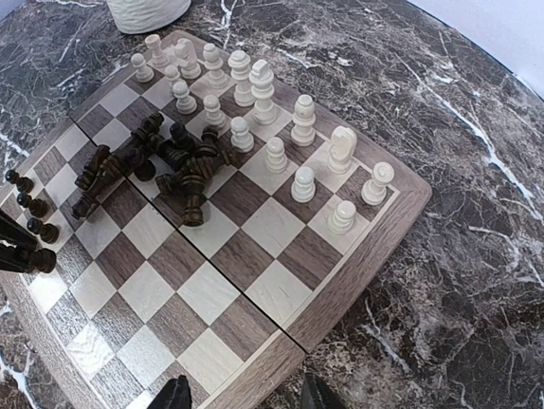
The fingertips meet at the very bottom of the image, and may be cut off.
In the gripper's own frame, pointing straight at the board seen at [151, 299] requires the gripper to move down.
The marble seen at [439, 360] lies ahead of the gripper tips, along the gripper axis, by 68 mm.
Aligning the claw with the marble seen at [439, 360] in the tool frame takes 136 mm to the right and 77 mm down.
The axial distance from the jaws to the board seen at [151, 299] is 99 mm.
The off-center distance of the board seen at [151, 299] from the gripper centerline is 61 mm to the left.
